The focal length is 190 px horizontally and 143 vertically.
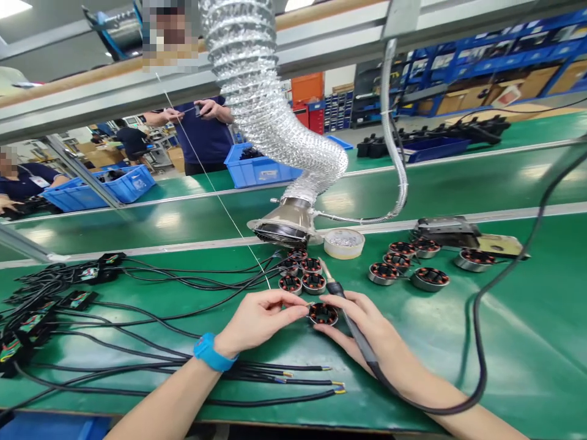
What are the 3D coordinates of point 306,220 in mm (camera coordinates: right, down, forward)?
(24, 0, 462)

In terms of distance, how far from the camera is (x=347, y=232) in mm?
510

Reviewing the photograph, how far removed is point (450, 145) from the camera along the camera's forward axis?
943 millimetres

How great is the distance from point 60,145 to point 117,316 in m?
0.873

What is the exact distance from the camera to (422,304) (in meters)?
0.401

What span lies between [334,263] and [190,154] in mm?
1235

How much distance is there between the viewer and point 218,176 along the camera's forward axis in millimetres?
1131

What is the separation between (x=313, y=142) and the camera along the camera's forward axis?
1.127 feet

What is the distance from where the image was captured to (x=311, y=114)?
3.663 metres

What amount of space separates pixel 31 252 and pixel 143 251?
1.377 feet

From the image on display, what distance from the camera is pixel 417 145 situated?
99.3 centimetres

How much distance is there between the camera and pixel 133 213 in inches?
34.64

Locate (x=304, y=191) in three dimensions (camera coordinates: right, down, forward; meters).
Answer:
(0.022, -0.091, 0.477)

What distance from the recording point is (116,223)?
91.7 centimetres

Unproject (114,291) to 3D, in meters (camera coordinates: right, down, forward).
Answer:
(-0.464, 0.250, 0.406)

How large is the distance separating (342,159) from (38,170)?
6.761ft

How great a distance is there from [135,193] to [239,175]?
0.644m
